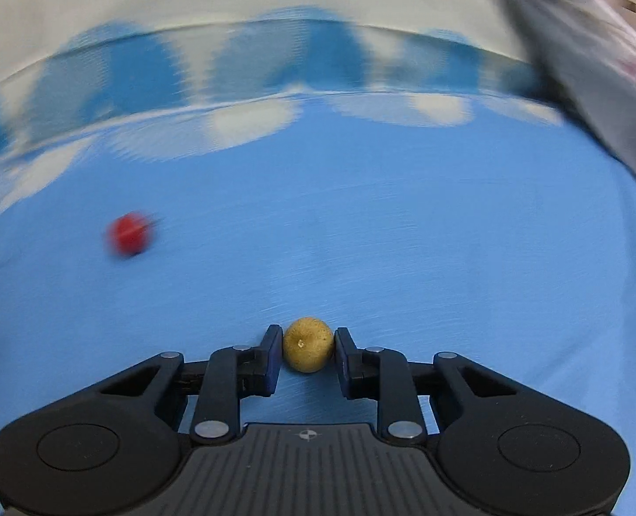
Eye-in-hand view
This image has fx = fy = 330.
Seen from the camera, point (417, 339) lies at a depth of 18 cm.
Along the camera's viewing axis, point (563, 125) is 52 cm out.
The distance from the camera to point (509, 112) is 52 cm.
